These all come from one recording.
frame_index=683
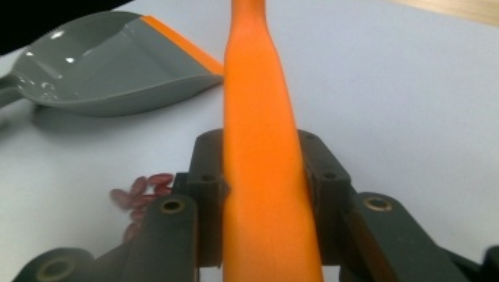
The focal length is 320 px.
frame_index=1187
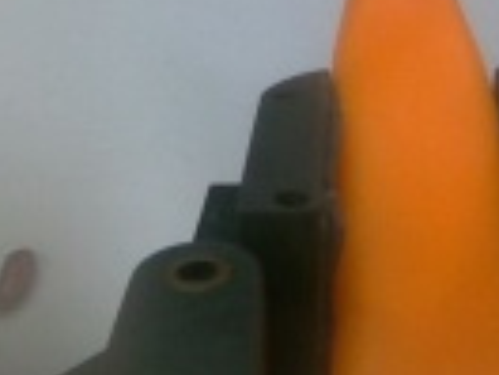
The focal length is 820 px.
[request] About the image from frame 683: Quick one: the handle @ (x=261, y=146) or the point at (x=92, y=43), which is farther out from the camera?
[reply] the point at (x=92, y=43)
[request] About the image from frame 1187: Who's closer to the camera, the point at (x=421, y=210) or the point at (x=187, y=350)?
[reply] the point at (x=187, y=350)
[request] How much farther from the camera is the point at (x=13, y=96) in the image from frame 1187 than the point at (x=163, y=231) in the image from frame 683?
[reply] 7.3 inches
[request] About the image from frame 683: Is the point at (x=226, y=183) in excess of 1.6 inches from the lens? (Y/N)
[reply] Y
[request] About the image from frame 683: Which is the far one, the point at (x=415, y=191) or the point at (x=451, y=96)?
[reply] the point at (x=451, y=96)
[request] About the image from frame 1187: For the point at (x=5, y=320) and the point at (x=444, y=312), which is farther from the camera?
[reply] the point at (x=5, y=320)
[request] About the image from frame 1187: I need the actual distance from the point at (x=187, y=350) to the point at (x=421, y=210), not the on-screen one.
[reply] 1.3 inches
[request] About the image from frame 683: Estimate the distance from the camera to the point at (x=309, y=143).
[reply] 3.8 inches
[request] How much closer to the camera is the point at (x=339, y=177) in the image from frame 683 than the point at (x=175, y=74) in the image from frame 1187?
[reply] 6.5 inches
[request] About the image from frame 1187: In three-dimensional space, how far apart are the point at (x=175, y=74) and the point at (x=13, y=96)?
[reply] 1.9 inches
